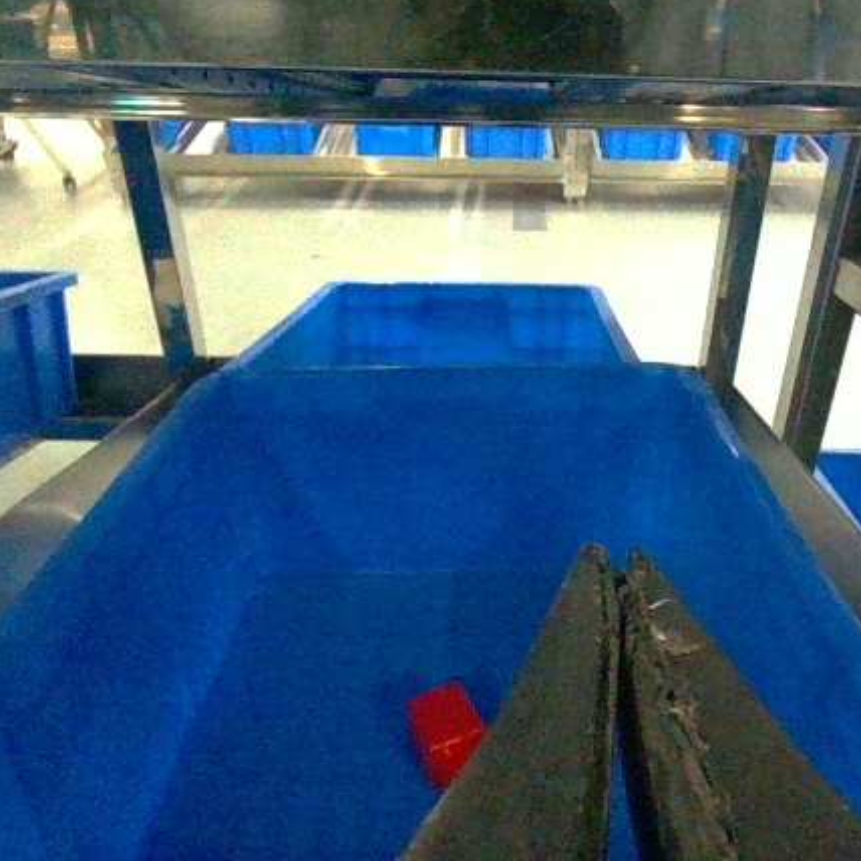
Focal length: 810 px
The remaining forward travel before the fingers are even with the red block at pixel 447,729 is 206 mm.
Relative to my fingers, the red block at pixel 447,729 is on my left.
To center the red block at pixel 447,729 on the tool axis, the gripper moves 53 mm to the left and 298 mm down.
